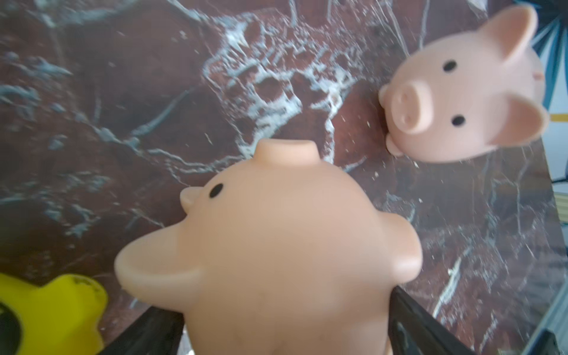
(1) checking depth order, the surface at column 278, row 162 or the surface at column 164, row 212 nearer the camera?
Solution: surface at column 278, row 162
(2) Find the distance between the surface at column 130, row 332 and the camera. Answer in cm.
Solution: 6.5
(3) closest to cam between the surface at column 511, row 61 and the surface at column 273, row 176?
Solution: surface at column 273, row 176
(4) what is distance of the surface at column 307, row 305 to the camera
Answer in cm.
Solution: 6.2
